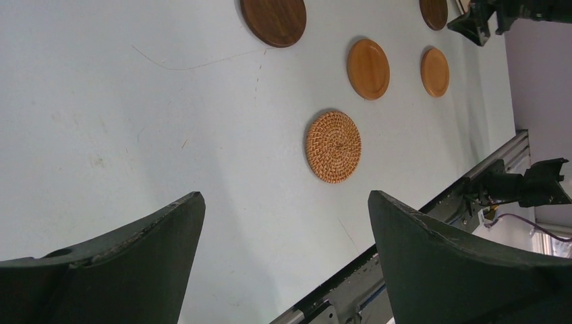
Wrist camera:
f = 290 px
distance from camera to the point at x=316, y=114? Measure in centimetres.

38.3cm

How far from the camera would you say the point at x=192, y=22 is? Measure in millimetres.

290mm

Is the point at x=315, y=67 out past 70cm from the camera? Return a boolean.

false

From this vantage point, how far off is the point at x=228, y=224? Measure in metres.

0.313m

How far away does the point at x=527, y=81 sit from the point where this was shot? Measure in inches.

31.1in

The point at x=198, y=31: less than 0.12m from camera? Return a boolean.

false

